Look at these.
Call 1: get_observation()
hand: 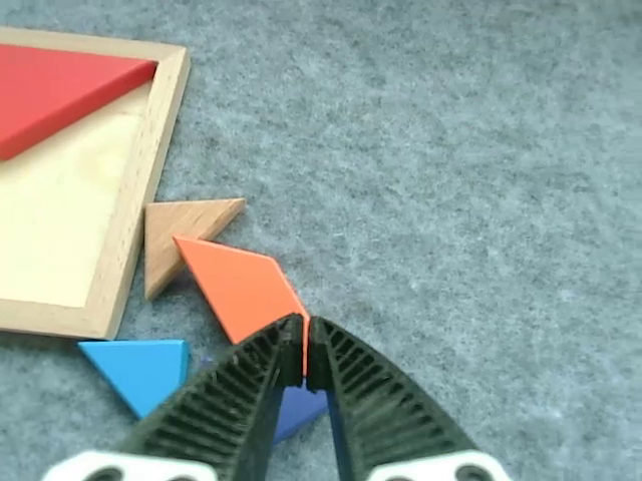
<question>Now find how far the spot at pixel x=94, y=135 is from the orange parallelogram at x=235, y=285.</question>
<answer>0.089 m</answer>
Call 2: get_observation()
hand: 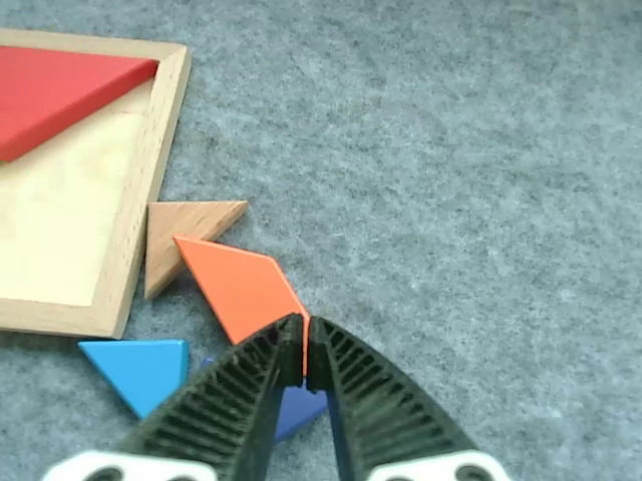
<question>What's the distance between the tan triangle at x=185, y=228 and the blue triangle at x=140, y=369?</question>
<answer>0.048 m</answer>
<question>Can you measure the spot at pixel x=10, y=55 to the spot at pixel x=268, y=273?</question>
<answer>0.142 m</answer>
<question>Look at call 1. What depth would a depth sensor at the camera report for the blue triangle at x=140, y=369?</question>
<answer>0.142 m</answer>
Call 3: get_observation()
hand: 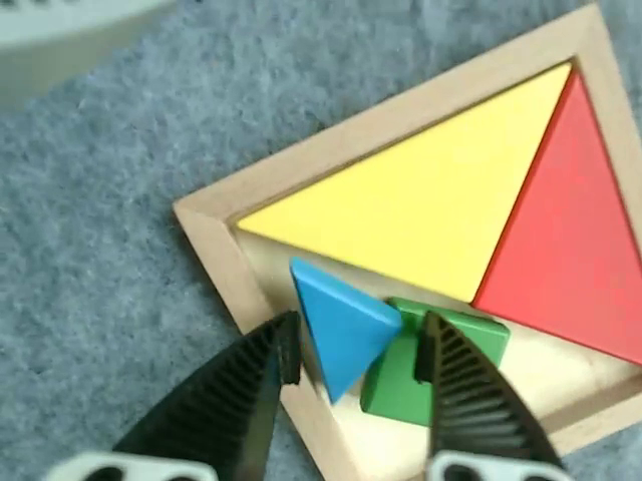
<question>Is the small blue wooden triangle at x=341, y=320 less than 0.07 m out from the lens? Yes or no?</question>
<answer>no</answer>
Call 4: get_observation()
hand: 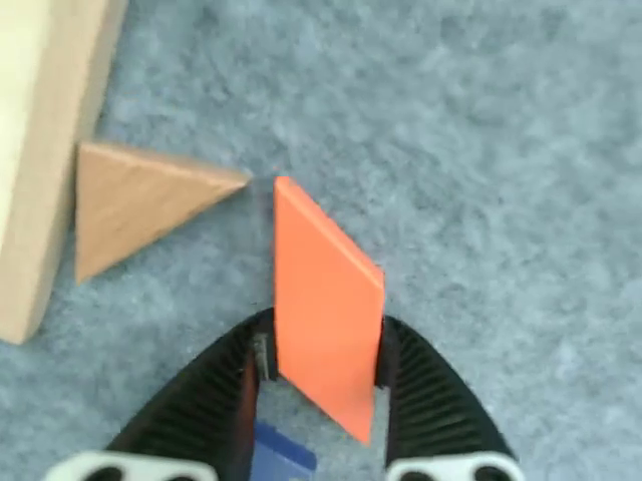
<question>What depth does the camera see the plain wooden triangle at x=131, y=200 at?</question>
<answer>0.100 m</answer>
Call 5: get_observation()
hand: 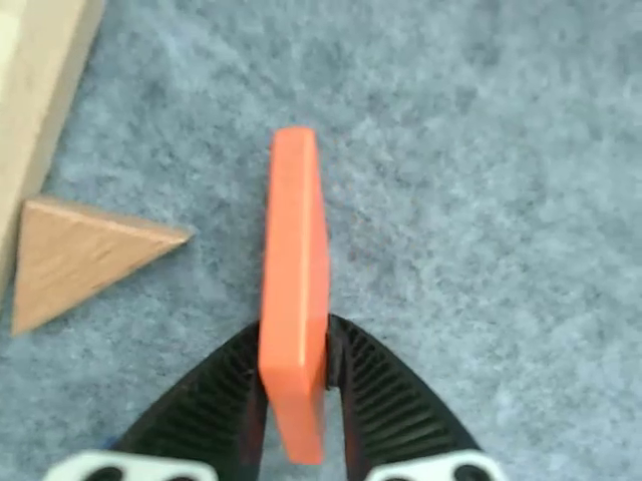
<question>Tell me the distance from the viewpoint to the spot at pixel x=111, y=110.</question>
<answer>0.126 m</answer>
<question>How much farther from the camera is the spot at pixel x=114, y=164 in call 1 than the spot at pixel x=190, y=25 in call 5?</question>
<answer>0.052 m</answer>
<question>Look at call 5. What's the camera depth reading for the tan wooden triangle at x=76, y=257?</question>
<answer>0.122 m</answer>
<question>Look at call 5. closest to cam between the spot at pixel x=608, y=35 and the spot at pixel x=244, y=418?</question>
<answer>the spot at pixel x=244, y=418</answer>
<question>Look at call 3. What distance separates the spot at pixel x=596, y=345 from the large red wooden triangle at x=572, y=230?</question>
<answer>0.036 m</answer>
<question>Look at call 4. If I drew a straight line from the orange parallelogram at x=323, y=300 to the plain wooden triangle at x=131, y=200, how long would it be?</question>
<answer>0.048 m</answer>
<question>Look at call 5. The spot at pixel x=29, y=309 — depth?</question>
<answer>0.126 m</answer>
